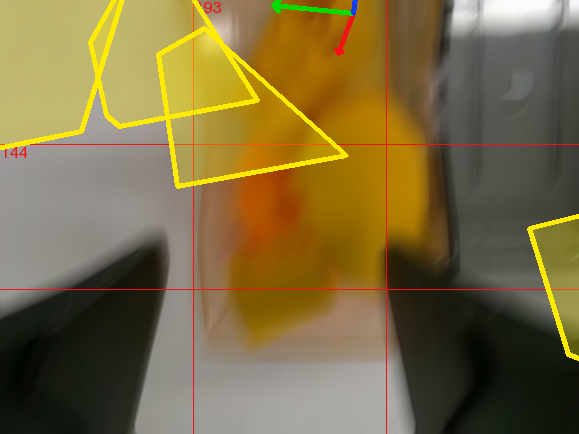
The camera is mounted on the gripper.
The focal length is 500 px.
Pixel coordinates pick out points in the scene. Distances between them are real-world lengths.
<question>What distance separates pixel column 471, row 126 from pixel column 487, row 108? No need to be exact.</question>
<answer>10 millimetres</answer>
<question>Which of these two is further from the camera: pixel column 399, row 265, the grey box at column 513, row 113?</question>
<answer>the grey box at column 513, row 113</answer>
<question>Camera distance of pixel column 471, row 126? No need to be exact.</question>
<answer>205 millimetres</answer>
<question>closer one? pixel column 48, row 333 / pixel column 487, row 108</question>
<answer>pixel column 48, row 333</answer>
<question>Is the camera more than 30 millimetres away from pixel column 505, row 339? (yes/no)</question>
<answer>yes</answer>
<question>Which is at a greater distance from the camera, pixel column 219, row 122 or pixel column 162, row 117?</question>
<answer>pixel column 162, row 117</answer>
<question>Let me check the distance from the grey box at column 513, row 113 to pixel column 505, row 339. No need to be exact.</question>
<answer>154 millimetres</answer>
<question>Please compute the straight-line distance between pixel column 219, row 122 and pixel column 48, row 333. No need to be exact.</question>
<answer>111 millimetres</answer>
